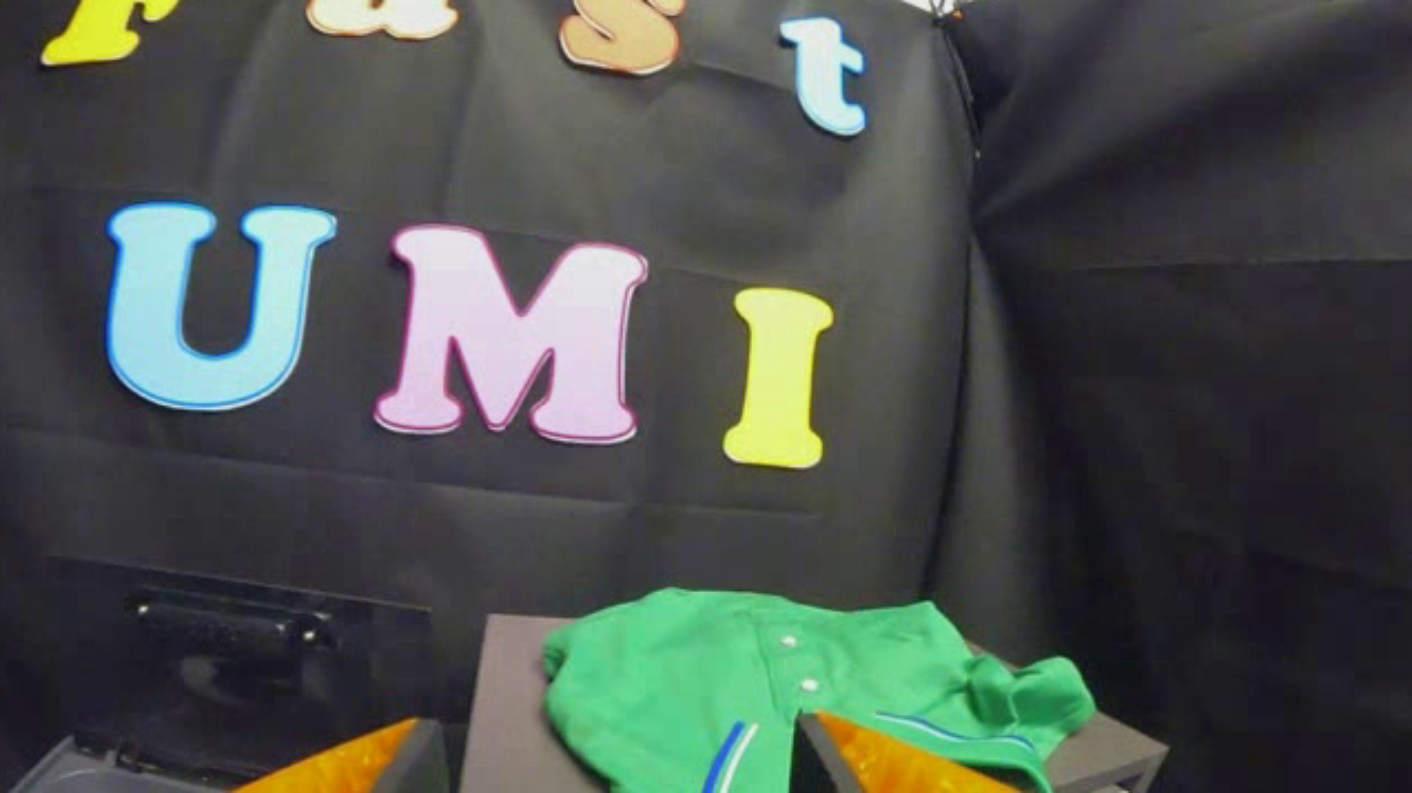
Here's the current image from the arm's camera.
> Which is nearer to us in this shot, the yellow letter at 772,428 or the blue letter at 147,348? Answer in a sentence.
It looks like the blue letter is nearer.
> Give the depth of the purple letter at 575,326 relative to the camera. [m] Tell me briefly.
0.988 m.
